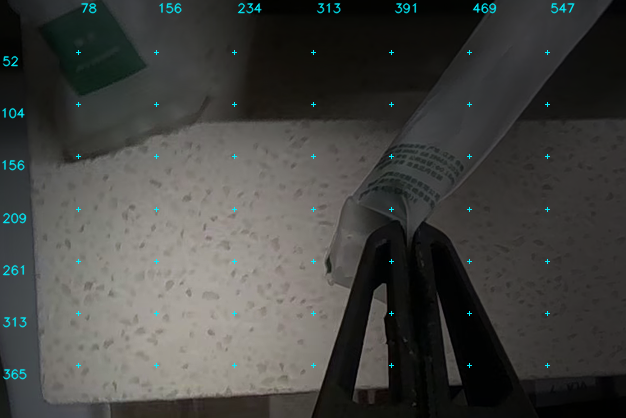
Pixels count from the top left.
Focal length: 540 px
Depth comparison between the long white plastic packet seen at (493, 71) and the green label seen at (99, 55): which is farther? The green label.
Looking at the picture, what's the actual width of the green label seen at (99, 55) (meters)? 0.027 metres.
